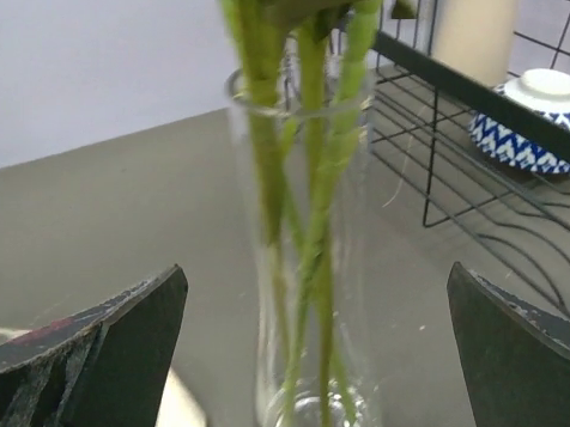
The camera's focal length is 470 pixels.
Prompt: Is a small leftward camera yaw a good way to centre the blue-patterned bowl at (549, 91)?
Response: no

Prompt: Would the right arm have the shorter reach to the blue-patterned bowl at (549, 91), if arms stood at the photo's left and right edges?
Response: yes

